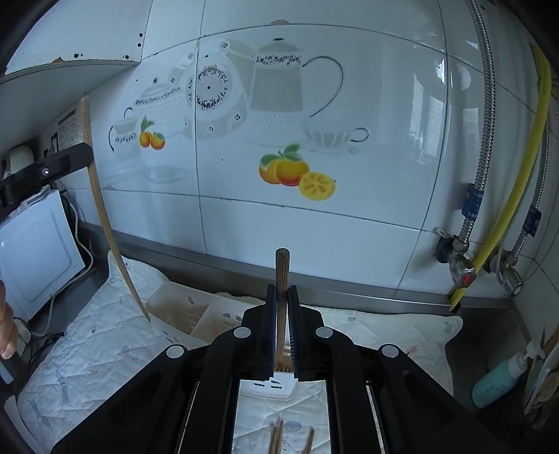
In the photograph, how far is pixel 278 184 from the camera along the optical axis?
0.276 meters

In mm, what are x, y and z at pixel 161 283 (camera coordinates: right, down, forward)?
(-240, 94, 389)

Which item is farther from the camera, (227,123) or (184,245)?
(184,245)

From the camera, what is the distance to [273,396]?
24.4cm

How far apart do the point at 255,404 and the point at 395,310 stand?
10.22 inches

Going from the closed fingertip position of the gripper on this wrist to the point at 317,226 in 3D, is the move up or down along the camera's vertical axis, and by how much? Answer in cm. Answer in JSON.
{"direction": "up", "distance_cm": 5.2}

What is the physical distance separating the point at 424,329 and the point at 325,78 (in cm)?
40.6

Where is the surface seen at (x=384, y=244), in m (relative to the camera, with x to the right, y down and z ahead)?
(0.148, 0.009, 0.278)

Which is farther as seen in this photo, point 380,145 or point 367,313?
point 367,313

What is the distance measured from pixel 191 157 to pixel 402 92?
0.974 ft

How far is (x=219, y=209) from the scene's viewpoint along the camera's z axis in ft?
1.042

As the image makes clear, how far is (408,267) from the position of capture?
0.284 m

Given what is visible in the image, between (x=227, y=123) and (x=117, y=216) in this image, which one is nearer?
(x=227, y=123)

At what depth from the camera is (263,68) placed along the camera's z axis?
0.203m

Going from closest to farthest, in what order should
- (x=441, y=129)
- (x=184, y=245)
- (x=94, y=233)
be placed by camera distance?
1. (x=441, y=129)
2. (x=184, y=245)
3. (x=94, y=233)

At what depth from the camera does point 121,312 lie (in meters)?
0.348

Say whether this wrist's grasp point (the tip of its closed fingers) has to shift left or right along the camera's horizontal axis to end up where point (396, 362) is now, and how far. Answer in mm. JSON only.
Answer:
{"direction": "right", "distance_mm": 40}

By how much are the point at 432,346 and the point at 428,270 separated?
17.2cm

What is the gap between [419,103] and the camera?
6.96 inches

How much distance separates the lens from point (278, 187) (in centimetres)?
27.8

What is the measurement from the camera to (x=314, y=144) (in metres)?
0.239

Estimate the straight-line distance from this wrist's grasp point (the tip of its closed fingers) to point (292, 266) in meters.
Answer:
0.207

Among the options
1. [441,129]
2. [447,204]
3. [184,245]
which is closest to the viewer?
[441,129]

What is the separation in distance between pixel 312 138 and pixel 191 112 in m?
0.174

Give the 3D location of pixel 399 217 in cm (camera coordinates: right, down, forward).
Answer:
(16.1, -2.7, 25.3)

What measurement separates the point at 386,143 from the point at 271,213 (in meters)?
0.178

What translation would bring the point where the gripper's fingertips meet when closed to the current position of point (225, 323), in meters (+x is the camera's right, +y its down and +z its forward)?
(-0.071, 0.075, 0.131)
